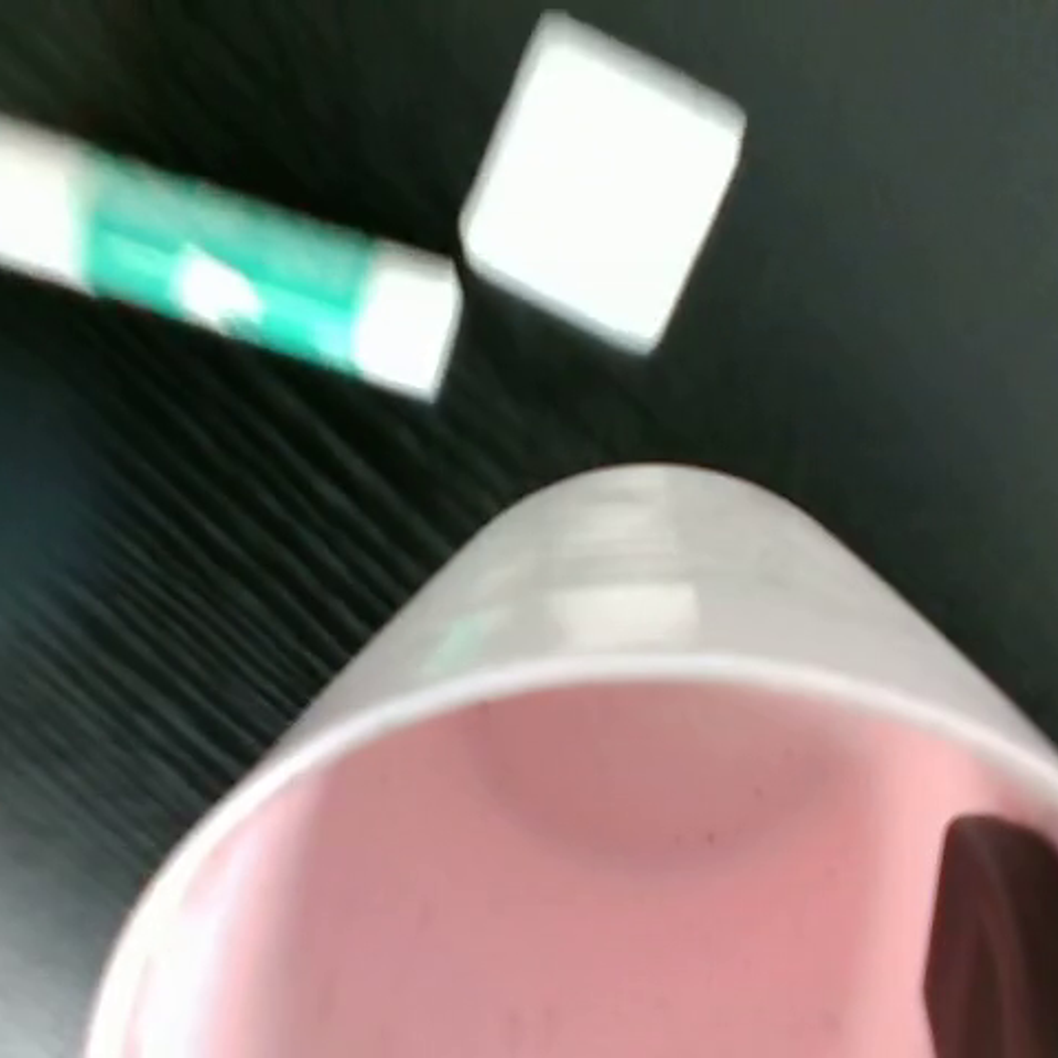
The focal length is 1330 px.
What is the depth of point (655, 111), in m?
0.238
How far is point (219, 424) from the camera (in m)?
0.247
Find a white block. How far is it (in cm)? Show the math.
Pixel: (613, 153)
Opposite edges: (544, 305), (653, 59)
Span in pixels = √((653 - 544)² + (305 - 59)²) = 269 px
Real span ≈ 4.7 cm
Distance = focal length · real span / span in pixels = 1330 · 4.7 / 269 = 23.2 cm
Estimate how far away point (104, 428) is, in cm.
24.8
